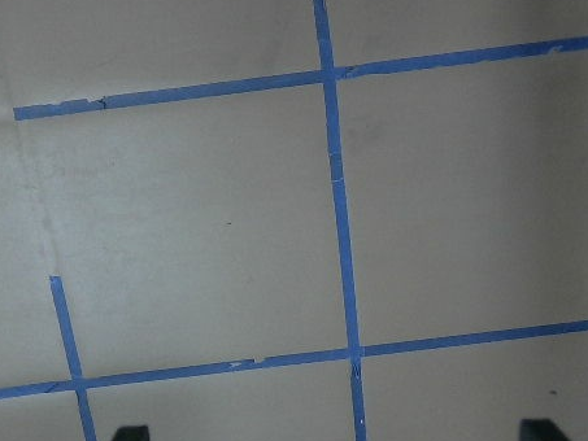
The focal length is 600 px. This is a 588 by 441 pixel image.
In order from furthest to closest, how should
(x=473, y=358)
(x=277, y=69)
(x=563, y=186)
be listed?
(x=473, y=358) > (x=563, y=186) > (x=277, y=69)

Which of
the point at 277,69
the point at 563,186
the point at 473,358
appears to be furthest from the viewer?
the point at 473,358

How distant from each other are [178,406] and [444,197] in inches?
11.76

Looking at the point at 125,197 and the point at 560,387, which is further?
the point at 560,387

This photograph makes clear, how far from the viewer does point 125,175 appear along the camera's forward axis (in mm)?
490

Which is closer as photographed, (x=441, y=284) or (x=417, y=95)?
(x=417, y=95)

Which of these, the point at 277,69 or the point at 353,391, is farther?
the point at 353,391

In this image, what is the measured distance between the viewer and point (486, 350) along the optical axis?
0.538 m

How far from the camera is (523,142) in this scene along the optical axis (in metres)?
0.493

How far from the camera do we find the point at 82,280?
511 millimetres

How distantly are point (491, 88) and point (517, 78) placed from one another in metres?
0.022

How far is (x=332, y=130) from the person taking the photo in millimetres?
486

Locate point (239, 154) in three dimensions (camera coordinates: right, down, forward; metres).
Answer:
(-0.044, -0.053, 0.489)

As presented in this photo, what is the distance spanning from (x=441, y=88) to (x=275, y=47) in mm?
135

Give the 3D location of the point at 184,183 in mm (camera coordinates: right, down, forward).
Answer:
(-89, -30, 493)

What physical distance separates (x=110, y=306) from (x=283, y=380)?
0.541 ft

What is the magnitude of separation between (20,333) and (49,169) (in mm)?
150

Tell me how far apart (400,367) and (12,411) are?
351 mm

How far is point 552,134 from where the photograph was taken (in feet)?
1.613

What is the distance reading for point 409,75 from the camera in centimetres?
47.7

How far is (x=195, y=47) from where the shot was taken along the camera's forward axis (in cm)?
46.7

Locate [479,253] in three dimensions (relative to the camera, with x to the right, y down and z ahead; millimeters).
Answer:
(158, 28, 515)

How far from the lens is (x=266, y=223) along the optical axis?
503 mm
